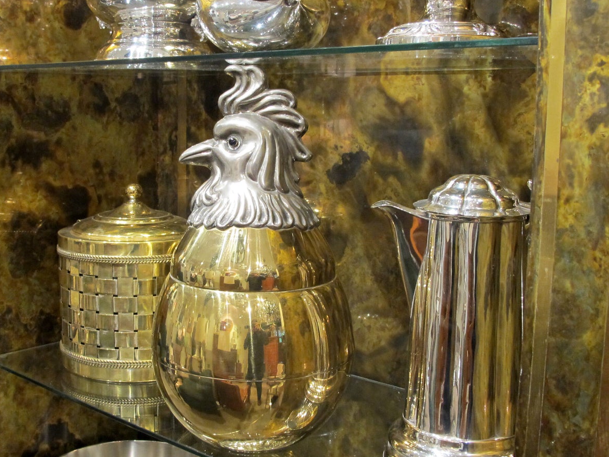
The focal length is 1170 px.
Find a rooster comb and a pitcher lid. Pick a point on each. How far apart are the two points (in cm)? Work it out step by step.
Rooster comb: at (260, 98), depth: about 120.3 cm
Pitcher lid: at (474, 198), depth: about 109.5 cm
Difference across the image: about 22.5 cm
Depth difference = 120.3 - 109.5 = 10.8 cm
Total distance = sqrt(difference across the image^2 + depth difference^2) = sqrt(22.5^2 + 10.8^2) = 25.0 cm
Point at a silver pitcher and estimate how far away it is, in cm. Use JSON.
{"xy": [460, 335], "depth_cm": 110.8}
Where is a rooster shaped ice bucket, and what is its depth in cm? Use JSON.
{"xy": [252, 285], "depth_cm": 115.0}
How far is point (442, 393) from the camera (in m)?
1.126
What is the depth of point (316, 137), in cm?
142.2
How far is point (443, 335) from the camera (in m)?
1.119
